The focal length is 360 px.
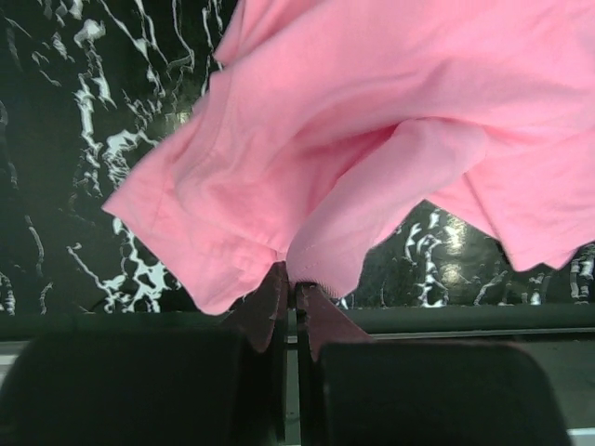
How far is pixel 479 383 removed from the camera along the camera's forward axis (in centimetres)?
3.1

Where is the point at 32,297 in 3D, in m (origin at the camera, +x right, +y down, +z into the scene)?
(-0.232, 0.062, 0.312)

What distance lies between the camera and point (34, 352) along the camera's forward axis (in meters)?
0.033

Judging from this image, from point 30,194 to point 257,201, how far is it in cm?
18.3

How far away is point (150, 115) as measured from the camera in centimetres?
27.4

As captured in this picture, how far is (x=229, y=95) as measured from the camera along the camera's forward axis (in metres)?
0.232

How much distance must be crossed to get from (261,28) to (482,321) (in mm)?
331

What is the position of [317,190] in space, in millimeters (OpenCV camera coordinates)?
(14, -28, 280)

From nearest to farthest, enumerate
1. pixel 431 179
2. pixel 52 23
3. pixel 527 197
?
pixel 431 179, pixel 52 23, pixel 527 197

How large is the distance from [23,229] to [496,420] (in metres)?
0.358

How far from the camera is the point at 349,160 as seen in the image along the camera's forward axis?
27.7cm

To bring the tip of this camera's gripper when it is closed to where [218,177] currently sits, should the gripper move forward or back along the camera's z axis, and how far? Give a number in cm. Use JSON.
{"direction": "forward", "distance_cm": 9.8}

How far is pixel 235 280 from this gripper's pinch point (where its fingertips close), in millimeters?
177

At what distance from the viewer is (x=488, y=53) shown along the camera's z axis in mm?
248

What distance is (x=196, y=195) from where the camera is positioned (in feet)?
0.823

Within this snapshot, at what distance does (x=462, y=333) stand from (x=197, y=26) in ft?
1.180

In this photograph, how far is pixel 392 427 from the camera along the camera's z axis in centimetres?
3.9

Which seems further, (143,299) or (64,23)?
(143,299)

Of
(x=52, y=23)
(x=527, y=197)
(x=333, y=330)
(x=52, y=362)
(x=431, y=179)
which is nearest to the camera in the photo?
(x=52, y=362)

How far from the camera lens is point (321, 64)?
243 millimetres

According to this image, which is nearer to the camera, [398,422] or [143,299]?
[398,422]

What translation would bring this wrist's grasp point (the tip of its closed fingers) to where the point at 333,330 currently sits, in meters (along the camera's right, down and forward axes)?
(0.010, 0.004, -0.067)

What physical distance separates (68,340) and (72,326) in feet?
1.158

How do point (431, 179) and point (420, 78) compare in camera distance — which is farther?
point (420, 78)

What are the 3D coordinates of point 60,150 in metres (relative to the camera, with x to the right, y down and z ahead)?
(-0.183, -0.058, 0.276)

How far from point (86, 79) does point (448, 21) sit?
0.847 feet

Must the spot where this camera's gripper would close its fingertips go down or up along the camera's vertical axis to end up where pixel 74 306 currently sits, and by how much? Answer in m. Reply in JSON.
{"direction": "down", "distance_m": 0.051}
